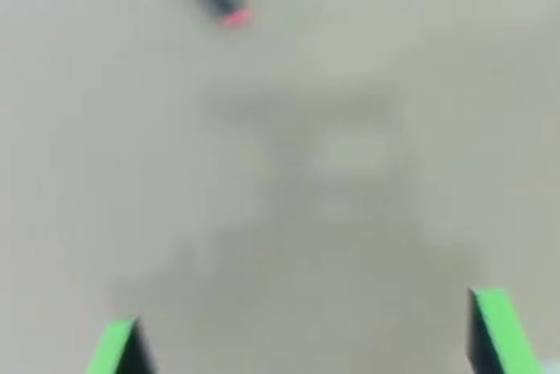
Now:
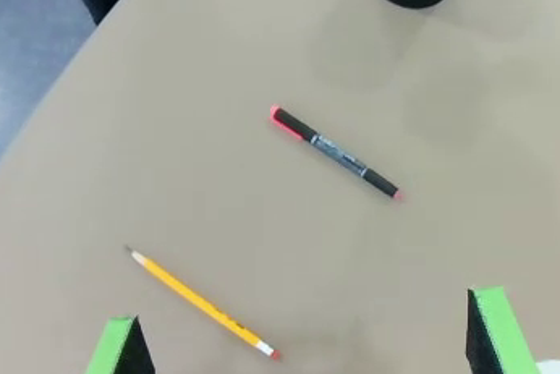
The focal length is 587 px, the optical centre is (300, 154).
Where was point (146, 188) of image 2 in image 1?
out of view
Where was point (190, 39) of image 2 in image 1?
out of view
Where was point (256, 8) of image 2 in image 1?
out of view
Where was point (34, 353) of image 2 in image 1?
out of view
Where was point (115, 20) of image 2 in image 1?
out of view
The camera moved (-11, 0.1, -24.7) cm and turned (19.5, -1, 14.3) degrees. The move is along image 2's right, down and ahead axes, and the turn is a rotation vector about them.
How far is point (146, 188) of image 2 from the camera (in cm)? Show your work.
In image 1: out of view, so can't triangulate
Estimated depth ≈ 51.4 cm
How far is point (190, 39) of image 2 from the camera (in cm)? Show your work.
In image 1: out of view, so can't triangulate
Estimated depth ≈ 56.1 cm
